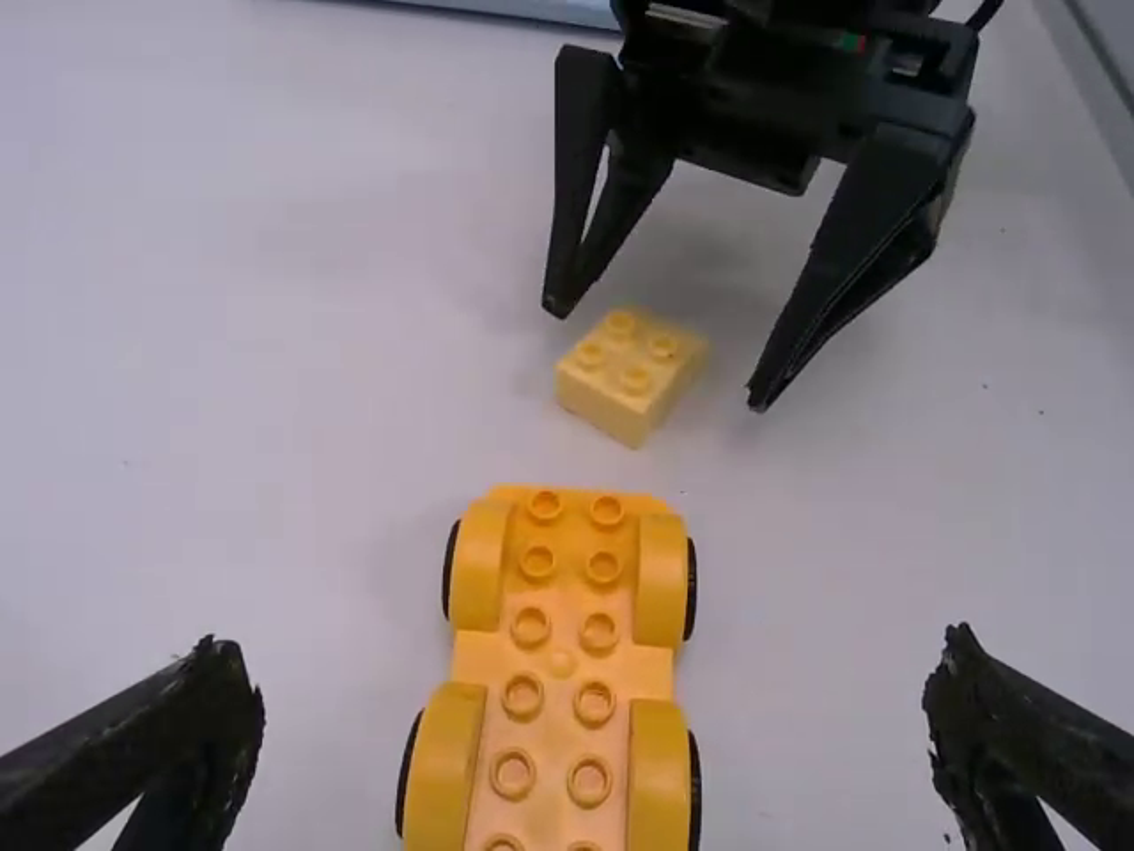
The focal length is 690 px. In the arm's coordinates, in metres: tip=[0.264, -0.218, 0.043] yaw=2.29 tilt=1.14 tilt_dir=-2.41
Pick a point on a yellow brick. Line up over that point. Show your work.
Yellow brick: at (629, 376)
Spot straight below the gripper: (593, 782)
Offset right in the picture ~ 0.012 m
Offset up in the picture ~ 0.111 m
Picture right, in the arm's axes = (cos(yaw), sin(yaw)) = (cos(2.29), sin(2.29)) = (-0.659, 0.752)
Picture up, in the arm's axes = (-sin(yaw), cos(yaw)) = (-0.752, -0.659)
Move = offset right * picture right + offset up * picture up = 0.012 * (-0.659, 0.752) + 0.111 * (-0.752, -0.659) = (-0.091, -0.064) m
Goal = tip + move = (0.264, -0.218) + (-0.091, -0.064) = (0.173, -0.282) m
Length of the move = sqrt((-0.091)**2 + (-0.064)**2) = 0.111 m
Already lined up (within 0.02 m)? 0.111 >= 0.02, so no
